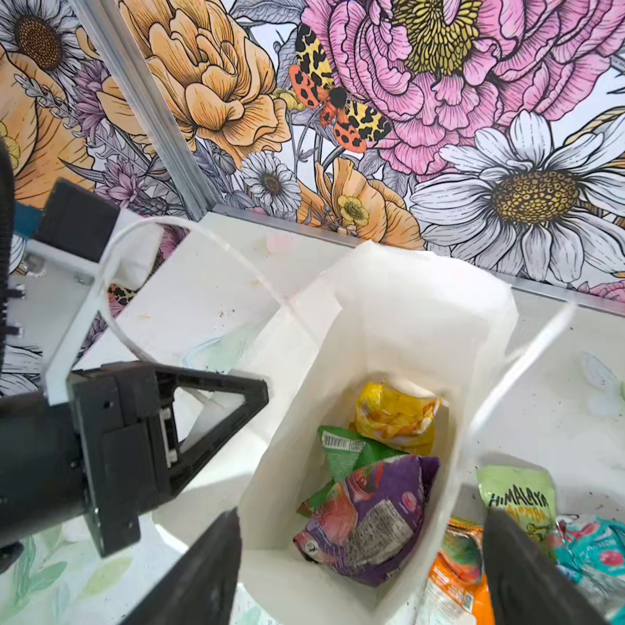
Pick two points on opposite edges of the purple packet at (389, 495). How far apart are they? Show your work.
Physical span ≈ 12.2 cm
Opposite edges: (334, 568), (420, 456)
Apparent span = √((420 − 334)² + (568 − 456)²) = 141 px
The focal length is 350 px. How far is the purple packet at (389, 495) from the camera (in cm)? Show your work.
Distance = focal length × physical span ÷ apparent span = 350 × 12.2 ÷ 141 = 30.3 cm
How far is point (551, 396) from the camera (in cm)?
45.4
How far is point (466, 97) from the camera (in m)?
0.407
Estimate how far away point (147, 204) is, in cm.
66.1
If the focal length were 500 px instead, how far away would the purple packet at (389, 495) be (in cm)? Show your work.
Distance = focal length × physical span ÷ apparent span = 500 × 12.2 ÷ 141 = 43.3 cm
